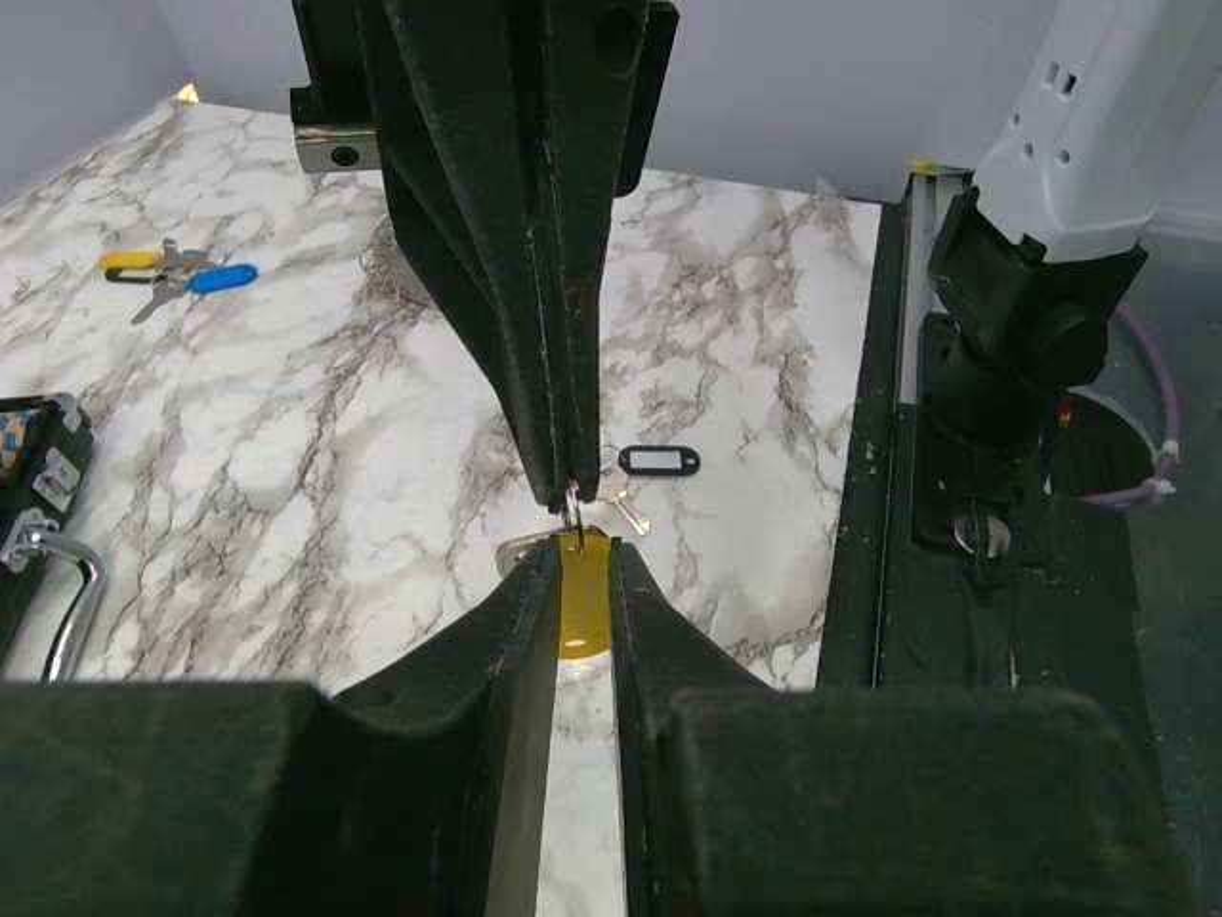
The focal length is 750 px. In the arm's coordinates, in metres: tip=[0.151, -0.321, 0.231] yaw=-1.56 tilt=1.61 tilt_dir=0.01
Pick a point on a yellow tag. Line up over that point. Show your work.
Yellow tag: at (583, 568)
Spot straight below the gripper: (584, 561)
Gap right in the picture ≈ 0.000 m
Gap up in the picture ≈ -0.001 m
Picture right, in the arm's axes = (cos(yaw), sin(yaw)) = (cos(-1.56), sin(-1.56)) = (0.011, -1.000)
Picture up, in the arm's axes = (-sin(yaw), cos(yaw)) = (1.000, 0.011)
Move = gap right × picture right + gap up × picture up = 0.000 × (0.011, -1.000) + (-0.001) × (1.000, 0.011) = (-0.001, 0.000) m
New position = tip + move = (0.151, -0.321) + (-0.001, 0.000) = (0.150, -0.321) m
Distance to move = √((-0.001)² + 0.000²) = 0.001 m
Lined up before the move (within 0.02 m)? 0.001 < 0.02, so yes
